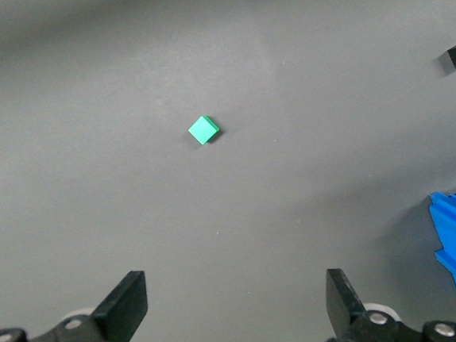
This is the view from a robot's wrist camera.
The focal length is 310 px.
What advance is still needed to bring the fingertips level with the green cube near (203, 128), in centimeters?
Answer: 39.7 centimeters
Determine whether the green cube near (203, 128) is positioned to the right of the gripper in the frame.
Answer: No
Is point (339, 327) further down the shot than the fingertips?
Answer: Yes
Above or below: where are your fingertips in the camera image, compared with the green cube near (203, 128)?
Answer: Below
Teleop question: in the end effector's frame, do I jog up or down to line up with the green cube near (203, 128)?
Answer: Up
